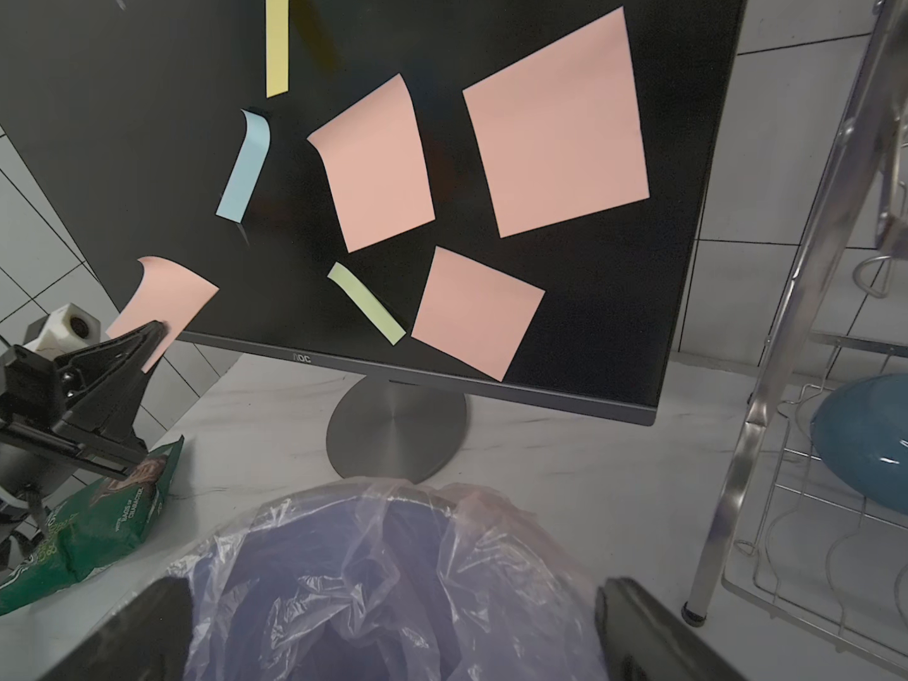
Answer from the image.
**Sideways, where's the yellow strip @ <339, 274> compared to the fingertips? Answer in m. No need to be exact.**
Roughly 0.05 m to the left.

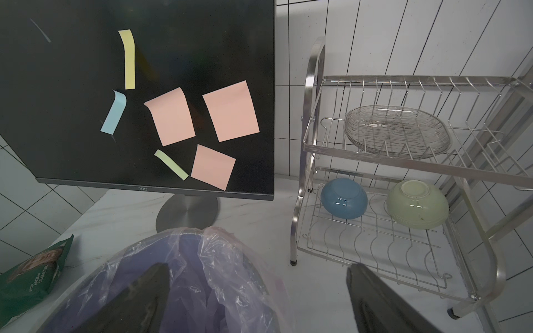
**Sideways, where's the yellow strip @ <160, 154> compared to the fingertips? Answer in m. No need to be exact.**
Roughly 0.20 m to the left.

